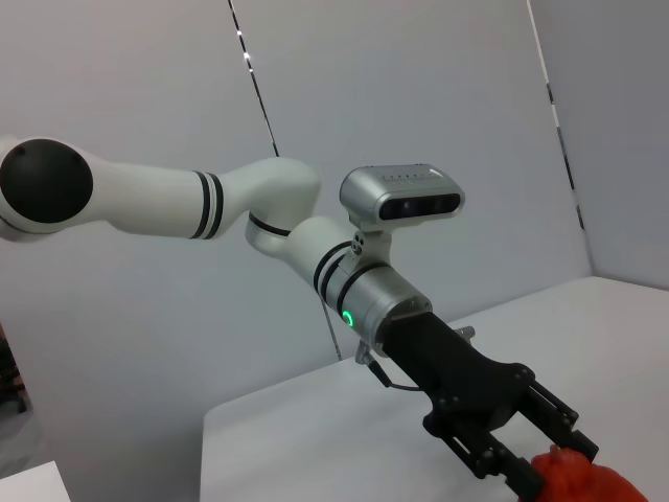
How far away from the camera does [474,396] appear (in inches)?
16.61

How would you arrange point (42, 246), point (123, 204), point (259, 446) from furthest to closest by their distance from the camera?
point (42, 246)
point (259, 446)
point (123, 204)

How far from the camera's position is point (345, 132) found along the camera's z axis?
873 mm

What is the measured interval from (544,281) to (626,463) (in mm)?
506

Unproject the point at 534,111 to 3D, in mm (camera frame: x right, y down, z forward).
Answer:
(278, -204, 919)

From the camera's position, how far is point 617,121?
0.79 m

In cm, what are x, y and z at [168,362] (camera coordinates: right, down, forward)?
(-23.5, 15.0, 86.6)

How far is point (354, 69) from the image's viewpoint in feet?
2.84

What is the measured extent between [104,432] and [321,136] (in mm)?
497

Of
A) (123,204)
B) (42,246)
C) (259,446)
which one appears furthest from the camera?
(42,246)

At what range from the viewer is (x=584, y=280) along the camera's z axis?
3.107 ft

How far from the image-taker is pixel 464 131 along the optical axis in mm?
904

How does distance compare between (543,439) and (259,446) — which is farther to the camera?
(259,446)

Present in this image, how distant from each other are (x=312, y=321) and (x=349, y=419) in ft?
0.75

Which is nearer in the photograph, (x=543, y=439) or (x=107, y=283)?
(x=543, y=439)

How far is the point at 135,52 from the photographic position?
808mm

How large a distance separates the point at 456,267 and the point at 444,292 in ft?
0.13

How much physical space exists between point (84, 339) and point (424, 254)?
0.48m

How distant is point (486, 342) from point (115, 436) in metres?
0.51

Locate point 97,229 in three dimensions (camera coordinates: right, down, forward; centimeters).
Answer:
(-31.6, -3.0, 82.7)

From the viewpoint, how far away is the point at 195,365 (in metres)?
0.87

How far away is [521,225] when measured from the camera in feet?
3.08

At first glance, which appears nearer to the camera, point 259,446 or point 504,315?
point 259,446
